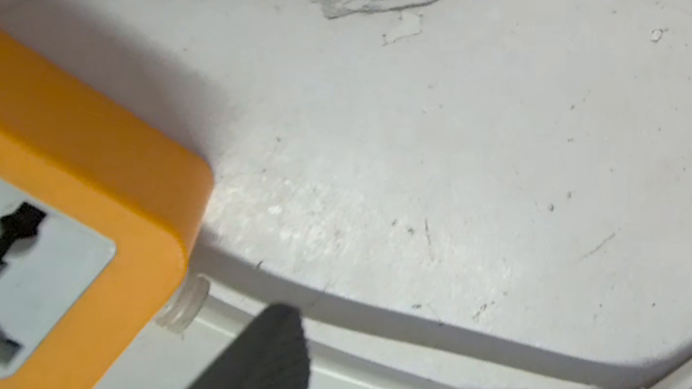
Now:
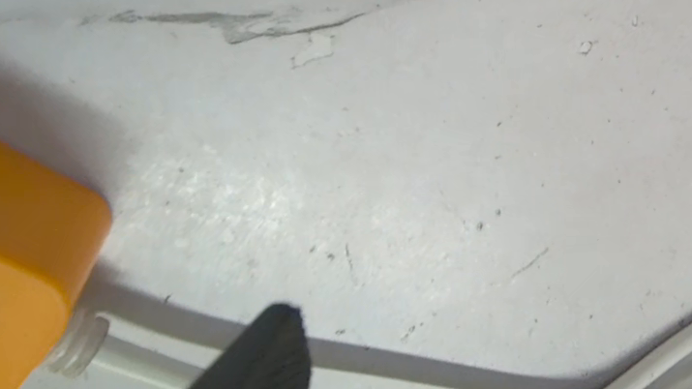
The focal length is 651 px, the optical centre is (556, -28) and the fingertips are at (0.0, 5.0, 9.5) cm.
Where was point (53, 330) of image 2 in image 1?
[171, 279]
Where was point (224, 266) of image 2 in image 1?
[312, 235]
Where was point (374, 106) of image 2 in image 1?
[457, 85]
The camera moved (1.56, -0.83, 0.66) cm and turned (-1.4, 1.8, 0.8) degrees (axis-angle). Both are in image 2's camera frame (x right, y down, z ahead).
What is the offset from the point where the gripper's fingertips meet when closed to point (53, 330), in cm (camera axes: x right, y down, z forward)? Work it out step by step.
Same point in image 1: (171, 279)
Lens distortion: small
Corrected for the turn = (171, 279) rotated by (1.4, -1.8, -0.8) degrees = (152, 271)
Shift in x = 152 - 53 = 99 px
Pixels from centre = 152 - 556 = -404 px
Depth = (focal length × move right - pixels from centre × move ahead) / shift = (651 × 1.56 - (-404) × 0.66) / 99 = (1015.56 - (-266.64)) / 99 = 1282.2 / 99 = 13.0 cm
Right of the camera ≈ -10.1 cm
Down from the camera ≈ 6.7 cm
Offset = (right, down, depth) - fingertips = (-10.1, 6.7, 13.0) - (0.0, 5.0, 9.5) = (-10.1, 1.7, 3.5) cm
Between the fingers? no
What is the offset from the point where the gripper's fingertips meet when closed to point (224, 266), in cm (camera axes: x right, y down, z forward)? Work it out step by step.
Same point in image 1: (312, 235)
Lens distortion: small
Corrected for the turn = (312, 235) rotated by (1.4, -1.8, -0.8) degrees = (294, 223)
Shift in x = 294 - 224 = 70 px
Pixels from centre = 294 - 556 = -262 px
Depth = (focal length × move right - pixels from centre × move ahead) / shift = (651 × 1.56 - (-262) × 0.66) / 70 = (1015.56 - (-172.92)) / 70 = 1188.48 / 70 = 17.0 cm
Right of the camera ≈ -8.7 cm
Down from the camera ≈ 7.2 cm
Offset = (right, down, depth) - fingertips = (-8.7, 7.2, 17.0) - (0.0, 5.0, 9.5) = (-8.7, 2.2, 7.5) cm
Between the fingers? no
